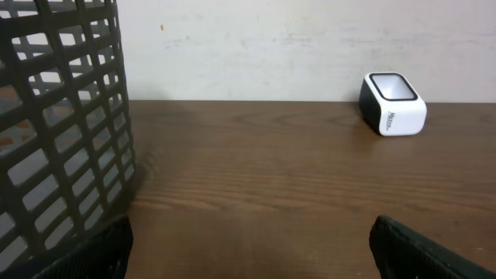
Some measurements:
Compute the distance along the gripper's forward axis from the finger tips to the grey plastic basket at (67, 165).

10.4 cm

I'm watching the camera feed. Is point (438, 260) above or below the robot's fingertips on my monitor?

below

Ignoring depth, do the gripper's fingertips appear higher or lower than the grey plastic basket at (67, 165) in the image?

lower

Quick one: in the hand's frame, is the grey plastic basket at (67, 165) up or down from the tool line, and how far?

down: 3.7 cm

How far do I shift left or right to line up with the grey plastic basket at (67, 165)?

left: 15.0 cm

